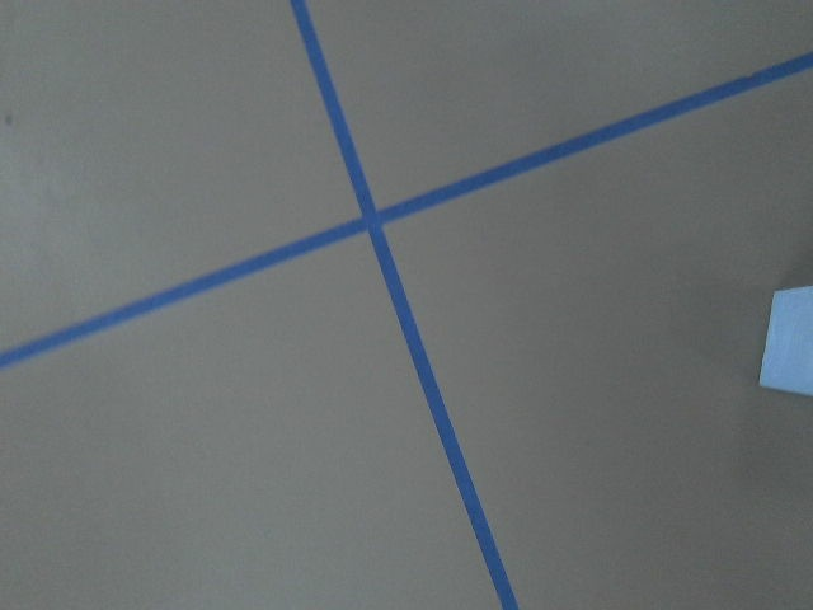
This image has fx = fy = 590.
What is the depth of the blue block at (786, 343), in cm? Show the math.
Real size ≈ 6.4 cm
Edge pixels: (786, 290), (786, 390)
Size in pixels = 390 − 290 = 100 px
Depth = focal length × real size / size in pixels = 590 × 6.4 / 100 = 37.8 cm
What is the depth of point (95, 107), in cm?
41.0
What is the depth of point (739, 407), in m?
0.38
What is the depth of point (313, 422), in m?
0.39
